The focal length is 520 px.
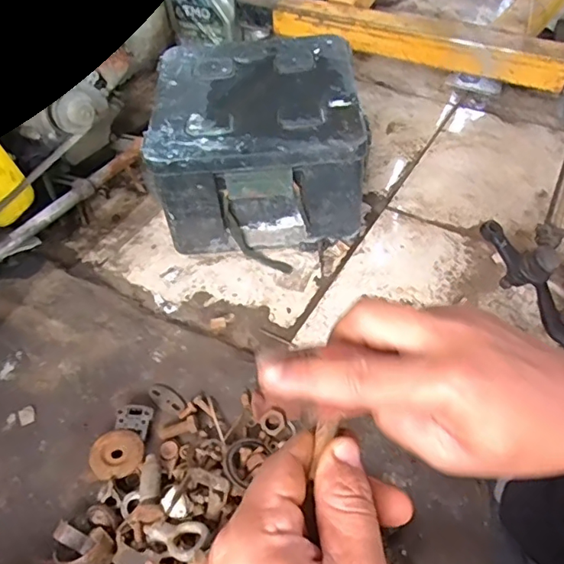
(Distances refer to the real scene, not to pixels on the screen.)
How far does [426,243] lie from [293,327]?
29.6 centimetres

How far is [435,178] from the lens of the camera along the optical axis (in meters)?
1.06

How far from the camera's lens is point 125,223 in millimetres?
1026

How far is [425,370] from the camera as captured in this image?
0.22 metres

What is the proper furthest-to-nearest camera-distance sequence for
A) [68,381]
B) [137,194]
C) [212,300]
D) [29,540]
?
1. [137,194]
2. [212,300]
3. [68,381]
4. [29,540]

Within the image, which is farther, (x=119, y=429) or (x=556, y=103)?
(x=556, y=103)

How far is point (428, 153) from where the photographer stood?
43.72 inches

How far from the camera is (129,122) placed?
1.18 meters

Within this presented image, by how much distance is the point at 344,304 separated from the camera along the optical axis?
883 millimetres

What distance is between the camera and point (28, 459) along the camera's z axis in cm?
72.9

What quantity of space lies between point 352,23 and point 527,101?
0.42 m

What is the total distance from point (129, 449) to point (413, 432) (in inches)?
21.89

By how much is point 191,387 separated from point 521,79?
34.90 inches

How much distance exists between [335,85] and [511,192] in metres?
0.41

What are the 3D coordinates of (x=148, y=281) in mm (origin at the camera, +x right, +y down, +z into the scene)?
(-240, -1, 937)

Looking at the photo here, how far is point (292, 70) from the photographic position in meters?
0.94

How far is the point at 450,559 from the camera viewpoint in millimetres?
625

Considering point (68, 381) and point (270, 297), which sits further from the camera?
point (270, 297)

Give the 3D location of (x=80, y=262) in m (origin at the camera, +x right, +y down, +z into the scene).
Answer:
(-0.375, -0.036, 0.971)

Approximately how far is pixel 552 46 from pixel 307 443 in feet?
3.45

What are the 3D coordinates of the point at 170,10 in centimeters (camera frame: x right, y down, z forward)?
(-27.3, -66.4, 127.3)

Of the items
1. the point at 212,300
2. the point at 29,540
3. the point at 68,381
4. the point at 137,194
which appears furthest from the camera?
the point at 137,194
